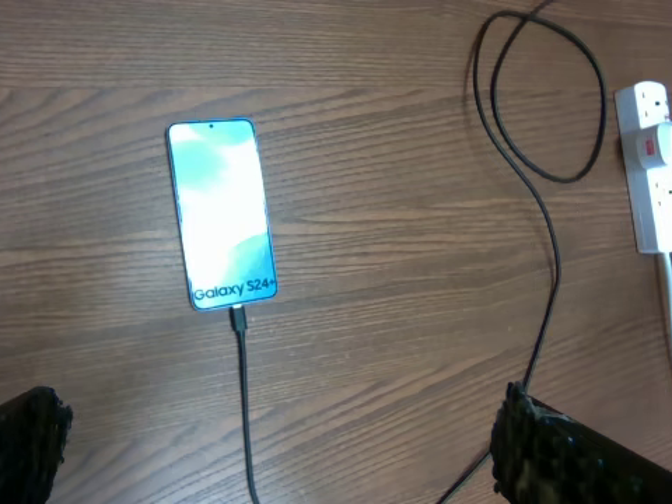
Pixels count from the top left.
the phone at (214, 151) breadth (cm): 7
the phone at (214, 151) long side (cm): 16
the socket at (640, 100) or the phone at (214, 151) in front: phone
